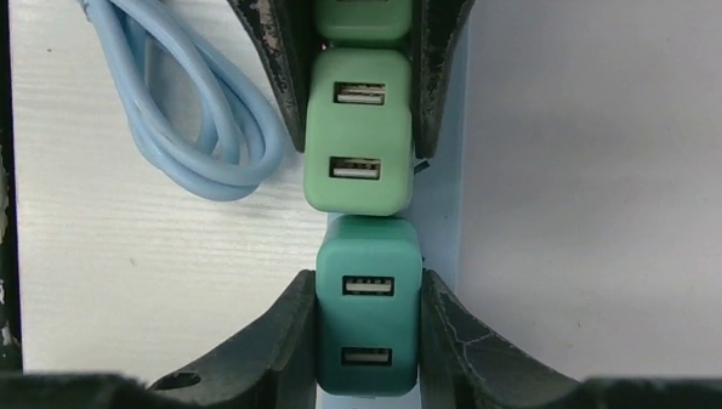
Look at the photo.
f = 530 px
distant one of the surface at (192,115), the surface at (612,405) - the surface at (192,115)
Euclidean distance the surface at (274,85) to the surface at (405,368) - 7.5 centimeters
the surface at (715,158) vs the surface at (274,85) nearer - the surface at (274,85)
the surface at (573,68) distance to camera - 19.5 centimeters
